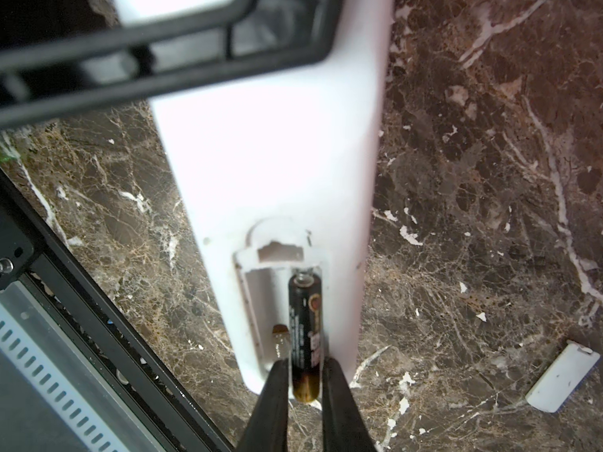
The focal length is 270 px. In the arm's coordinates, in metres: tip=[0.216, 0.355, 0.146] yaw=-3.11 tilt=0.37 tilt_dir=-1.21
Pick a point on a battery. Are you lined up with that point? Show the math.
Battery: at (305, 321)
Where the gripper would land: (300, 375)
Gap right in the image ≈ 0.003 m
Gap up in the image ≈ 0.024 m
Image right, in the arm's axes = (cos(yaw), sin(yaw)) = (cos(-3.11), sin(-3.11)) = (-1.000, -0.032)
Image up, in the arm's axes = (-sin(yaw), cos(yaw)) = (0.032, -1.000)
Move = gap right × image right + gap up × image up = 0.003 × (-1.000, -0.032) + 0.024 × (0.032, -1.000) = (-0.002, -0.024) m
Target = tip + move = (0.216, 0.355) + (-0.002, -0.024) = (0.214, 0.331) m
Length of the move = √((-0.002)² + (-0.024)²) = 0.024 m
Lined up (within 0.02 m)? 0.024 ≥ 0.02, so no
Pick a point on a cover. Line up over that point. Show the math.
Cover: at (562, 375)
Where the gripper would land: (300, 375)
Gap right in the image ≈ 0.194 m
Gap up in the image ≈ -0.077 m
Image right, in the arm's axes = (cos(yaw), sin(yaw)) = (cos(-3.11), sin(-3.11)) = (-1.000, -0.032)
Image up, in the arm's axes = (-sin(yaw), cos(yaw)) = (0.032, -1.000)
Move = gap right × image right + gap up × image up = 0.194 × (-1.000, -0.032) + (-0.077) × (0.032, -1.000) = (-0.196, 0.071) m
Target = tip + move = (0.216, 0.355) + (-0.196, 0.071) = (0.020, 0.426) m
Length of the move = √((-0.196)² + 0.071²) = 0.208 m
Lined up already (within 0.02 m)? 0.208 ≥ 0.02, so no
